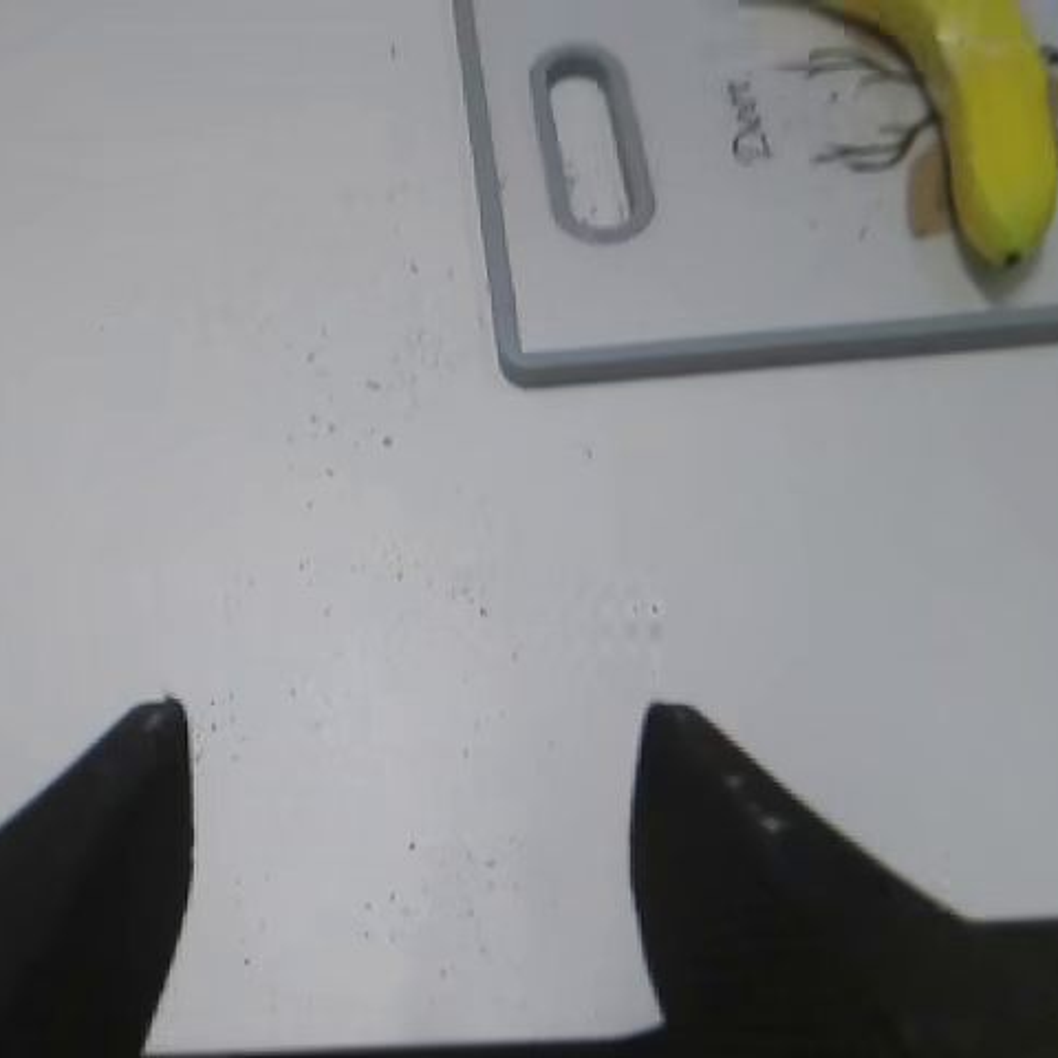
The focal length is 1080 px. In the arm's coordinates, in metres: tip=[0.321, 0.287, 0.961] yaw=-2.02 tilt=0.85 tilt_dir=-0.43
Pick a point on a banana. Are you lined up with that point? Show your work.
Banana: at (975, 54)
Spot straight below the gripper: (412, 967)
Gap right in the picture ≈ 0.211 m
Gap up in the picture ≈ 0.319 m
Picture right, in the arm's axes = (cos(yaw), sin(yaw)) = (cos(-2.02), sin(-2.02)) = (-0.434, -0.901)
Picture up, in the arm's axes = (-sin(yaw), cos(yaw)) = (0.901, -0.434)
Move = gap right × picture right + gap up × picture up = 0.211 × (-0.434, -0.901) + 0.319 × (0.901, -0.434) = (0.196, -0.329) m
New position = tip + move = (0.321, 0.287) + (0.196, -0.329) = (0.517, -0.042) m
Length of the move = √(0.196² + (-0.329)²) = 0.383 m
Lined up (within 0.02 m)? 0.383 ≥ 0.02, so no
